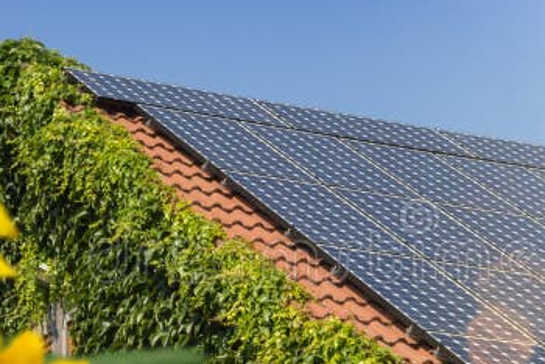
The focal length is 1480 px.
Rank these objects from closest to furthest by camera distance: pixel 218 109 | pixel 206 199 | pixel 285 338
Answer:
pixel 285 338 < pixel 206 199 < pixel 218 109

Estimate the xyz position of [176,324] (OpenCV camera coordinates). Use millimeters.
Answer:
(-738, 1098, 11388)

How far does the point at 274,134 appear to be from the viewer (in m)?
14.2

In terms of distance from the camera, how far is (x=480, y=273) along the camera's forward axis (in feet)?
37.4

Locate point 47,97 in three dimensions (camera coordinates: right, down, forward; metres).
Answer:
(-2.14, -0.81, 14.22)

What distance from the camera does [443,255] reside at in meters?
11.5

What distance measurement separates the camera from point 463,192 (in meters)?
13.5

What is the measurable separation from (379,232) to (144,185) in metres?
2.03

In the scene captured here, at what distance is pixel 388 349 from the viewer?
9.95 m

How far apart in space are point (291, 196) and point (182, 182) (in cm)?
95

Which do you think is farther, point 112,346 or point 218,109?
point 218,109

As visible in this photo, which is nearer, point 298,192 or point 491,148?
point 298,192

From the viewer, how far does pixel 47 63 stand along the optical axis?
15.0m

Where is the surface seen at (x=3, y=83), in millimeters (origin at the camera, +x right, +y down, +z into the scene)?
(-2691, -988, 14969)

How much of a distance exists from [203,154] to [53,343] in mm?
2485

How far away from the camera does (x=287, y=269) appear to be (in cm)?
1099

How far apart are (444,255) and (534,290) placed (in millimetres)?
756

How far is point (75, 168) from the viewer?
43.5 feet

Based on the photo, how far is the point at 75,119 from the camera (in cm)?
1371

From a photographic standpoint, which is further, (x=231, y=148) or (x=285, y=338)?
(x=231, y=148)

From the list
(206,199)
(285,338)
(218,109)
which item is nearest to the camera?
(285,338)

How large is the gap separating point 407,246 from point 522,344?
1.60 m

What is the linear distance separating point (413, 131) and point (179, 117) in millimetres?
2912
